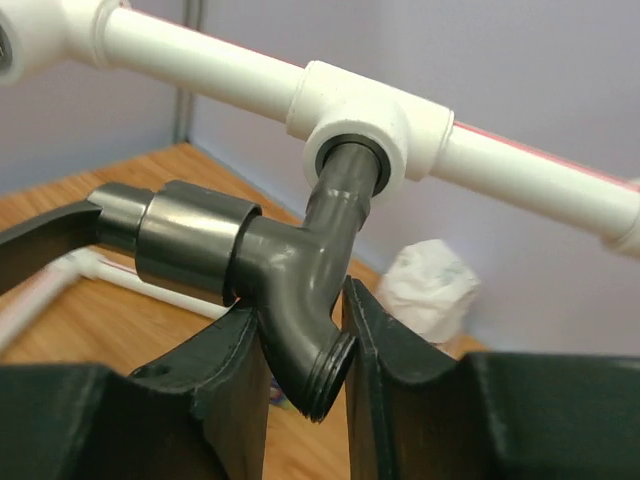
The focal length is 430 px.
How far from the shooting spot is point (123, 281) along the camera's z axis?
539 millimetres

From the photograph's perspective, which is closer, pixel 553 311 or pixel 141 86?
pixel 553 311

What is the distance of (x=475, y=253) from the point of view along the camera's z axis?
0.642 meters

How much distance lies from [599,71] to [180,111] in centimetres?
70.7

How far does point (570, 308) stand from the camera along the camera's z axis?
59.4cm

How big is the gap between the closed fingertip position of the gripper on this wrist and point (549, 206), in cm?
11.6

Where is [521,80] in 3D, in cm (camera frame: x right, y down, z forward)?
(24.7, -19.6, 52.8)

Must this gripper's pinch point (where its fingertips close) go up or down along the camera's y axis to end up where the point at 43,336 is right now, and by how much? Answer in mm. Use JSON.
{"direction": "down", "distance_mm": 91}

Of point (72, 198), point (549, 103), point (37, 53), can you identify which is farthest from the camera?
point (72, 198)

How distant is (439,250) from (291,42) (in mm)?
402

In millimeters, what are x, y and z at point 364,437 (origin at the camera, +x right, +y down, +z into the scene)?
(8, 36, 78)

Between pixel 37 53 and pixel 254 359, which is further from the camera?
pixel 37 53

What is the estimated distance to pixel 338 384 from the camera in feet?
0.319

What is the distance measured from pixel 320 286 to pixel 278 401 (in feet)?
1.364

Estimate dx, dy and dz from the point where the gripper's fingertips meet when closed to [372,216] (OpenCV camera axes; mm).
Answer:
(97, -56, 569)

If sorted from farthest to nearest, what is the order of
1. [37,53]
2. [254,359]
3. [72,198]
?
[72,198]
[37,53]
[254,359]

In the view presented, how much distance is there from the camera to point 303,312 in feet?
0.343

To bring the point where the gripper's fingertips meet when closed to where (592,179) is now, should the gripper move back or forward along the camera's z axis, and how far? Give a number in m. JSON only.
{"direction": "forward", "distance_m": 0.031}

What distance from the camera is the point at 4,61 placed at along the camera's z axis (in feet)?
0.548

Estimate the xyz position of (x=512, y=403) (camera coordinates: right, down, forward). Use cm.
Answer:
(1.5, 1.2, 3.3)

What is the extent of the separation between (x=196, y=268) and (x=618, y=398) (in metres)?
0.096

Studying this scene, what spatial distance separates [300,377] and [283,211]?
69.4cm

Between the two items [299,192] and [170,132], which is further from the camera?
[170,132]

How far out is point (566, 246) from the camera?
56.8cm

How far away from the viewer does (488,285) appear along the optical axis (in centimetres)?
64.8

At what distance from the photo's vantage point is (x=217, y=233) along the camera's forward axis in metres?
0.112

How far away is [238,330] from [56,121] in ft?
2.406
